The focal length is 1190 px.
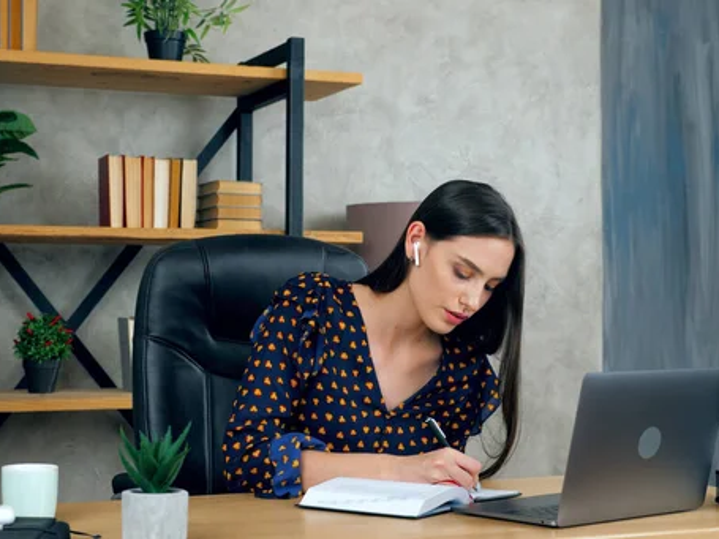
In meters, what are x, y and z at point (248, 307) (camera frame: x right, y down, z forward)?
(-0.19, 0.07, 2.04)

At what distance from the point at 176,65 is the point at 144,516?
6.28ft

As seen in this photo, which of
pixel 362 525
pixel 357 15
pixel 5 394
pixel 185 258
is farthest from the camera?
pixel 357 15

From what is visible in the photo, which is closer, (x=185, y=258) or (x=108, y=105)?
(x=185, y=258)

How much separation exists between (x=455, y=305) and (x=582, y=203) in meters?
2.03

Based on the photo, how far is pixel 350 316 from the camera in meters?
1.96

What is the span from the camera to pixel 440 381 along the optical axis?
6.43 feet

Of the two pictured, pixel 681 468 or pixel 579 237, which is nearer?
pixel 681 468

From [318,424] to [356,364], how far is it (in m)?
0.12

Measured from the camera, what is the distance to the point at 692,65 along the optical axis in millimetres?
3840

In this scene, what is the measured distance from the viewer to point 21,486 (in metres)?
1.37

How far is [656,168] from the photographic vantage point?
3820mm

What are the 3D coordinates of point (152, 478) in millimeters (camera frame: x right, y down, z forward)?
(-222, 224, 1277)

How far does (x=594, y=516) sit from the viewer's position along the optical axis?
1434 mm

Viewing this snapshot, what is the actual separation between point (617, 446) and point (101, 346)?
2.11m

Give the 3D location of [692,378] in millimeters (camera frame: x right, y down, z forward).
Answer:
(423, 138, 1503)

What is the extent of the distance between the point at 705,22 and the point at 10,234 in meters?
2.31

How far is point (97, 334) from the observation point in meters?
3.27

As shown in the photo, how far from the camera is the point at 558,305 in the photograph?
12.4ft

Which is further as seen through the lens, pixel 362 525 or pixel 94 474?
pixel 94 474

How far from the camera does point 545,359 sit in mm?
3764

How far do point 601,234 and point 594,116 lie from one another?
0.38m

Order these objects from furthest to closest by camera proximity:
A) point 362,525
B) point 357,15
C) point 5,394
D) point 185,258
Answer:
1. point 357,15
2. point 5,394
3. point 185,258
4. point 362,525
